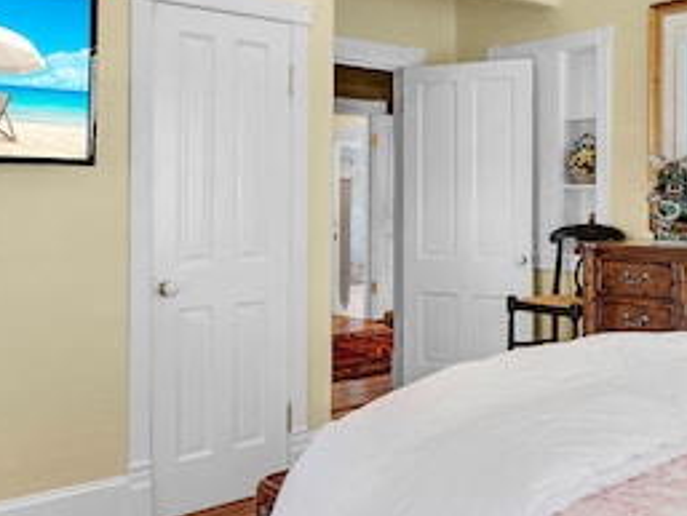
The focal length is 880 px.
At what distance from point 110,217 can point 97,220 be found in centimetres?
5

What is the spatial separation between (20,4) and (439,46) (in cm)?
301

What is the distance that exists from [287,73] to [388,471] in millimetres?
2559

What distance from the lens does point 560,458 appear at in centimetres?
149

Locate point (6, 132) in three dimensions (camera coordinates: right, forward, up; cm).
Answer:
(-112, 313, 43)

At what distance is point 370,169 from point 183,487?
4.33 meters

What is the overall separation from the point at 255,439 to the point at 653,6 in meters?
2.86

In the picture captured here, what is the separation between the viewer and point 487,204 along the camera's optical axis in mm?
5091

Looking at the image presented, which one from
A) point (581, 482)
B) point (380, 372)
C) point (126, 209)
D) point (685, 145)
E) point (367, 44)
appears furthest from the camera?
point (380, 372)

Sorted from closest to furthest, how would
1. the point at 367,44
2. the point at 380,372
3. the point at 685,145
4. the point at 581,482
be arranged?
the point at 581,482
the point at 685,145
the point at 367,44
the point at 380,372

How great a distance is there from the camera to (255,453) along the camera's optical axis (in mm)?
3887

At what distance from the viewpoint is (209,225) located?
3692mm

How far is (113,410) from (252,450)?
65 cm

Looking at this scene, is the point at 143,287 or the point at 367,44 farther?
the point at 367,44

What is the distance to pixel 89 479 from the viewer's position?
11.3ft

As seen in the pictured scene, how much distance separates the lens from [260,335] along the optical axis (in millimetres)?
3874

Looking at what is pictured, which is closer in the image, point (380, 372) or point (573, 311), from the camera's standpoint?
point (573, 311)

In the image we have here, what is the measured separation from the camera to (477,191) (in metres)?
5.13

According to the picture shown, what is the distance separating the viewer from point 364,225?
28.7ft

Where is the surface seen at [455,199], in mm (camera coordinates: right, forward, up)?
(682, 5229, 356)

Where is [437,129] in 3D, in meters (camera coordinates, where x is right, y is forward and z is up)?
(0.58, 5.30, 0.78)

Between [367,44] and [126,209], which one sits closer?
[126,209]

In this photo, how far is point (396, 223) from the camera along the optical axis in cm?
566
